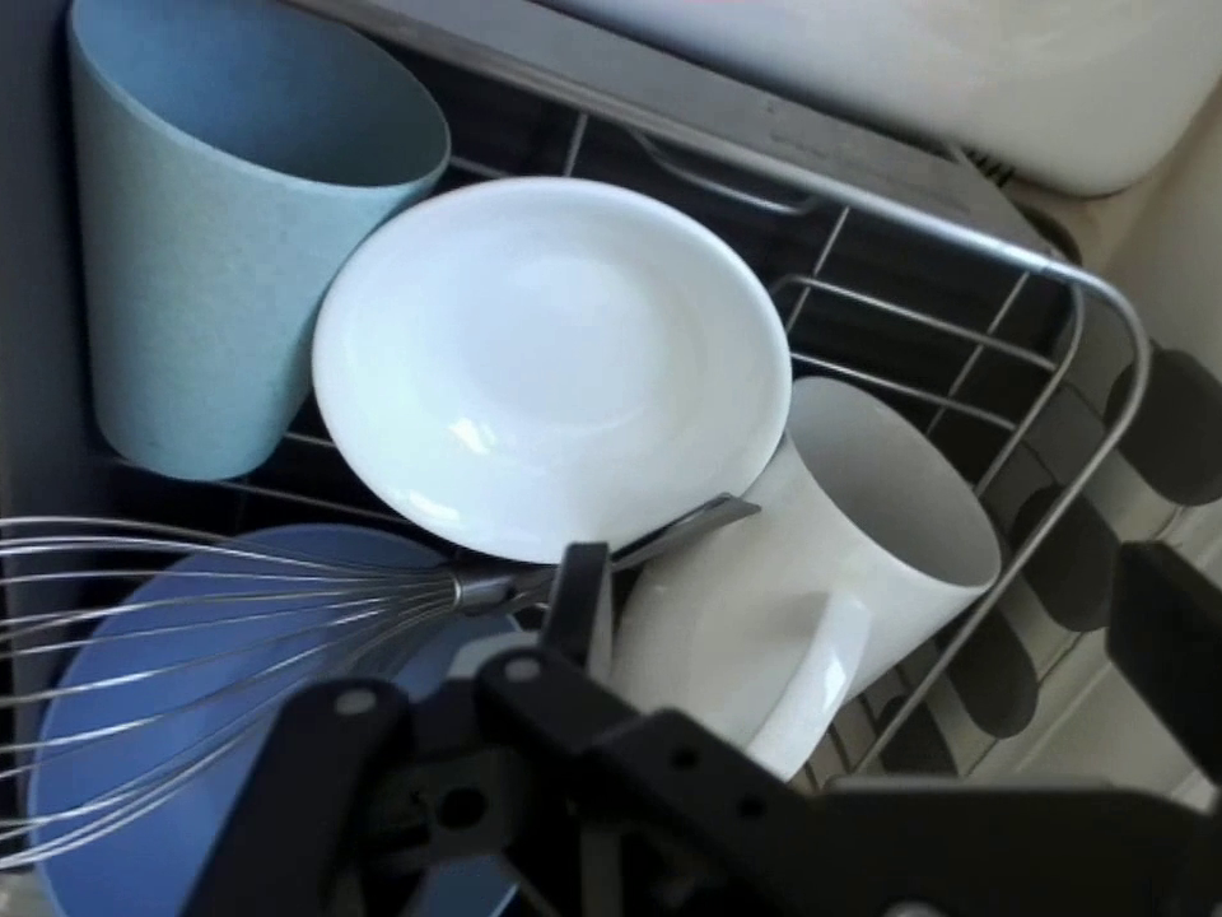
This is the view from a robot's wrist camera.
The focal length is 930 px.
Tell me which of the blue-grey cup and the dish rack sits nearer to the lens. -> It's the blue-grey cup.
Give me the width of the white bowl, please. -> I'd put it at 13.2 cm.
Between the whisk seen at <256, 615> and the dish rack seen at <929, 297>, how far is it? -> I'd say 26.5 cm.
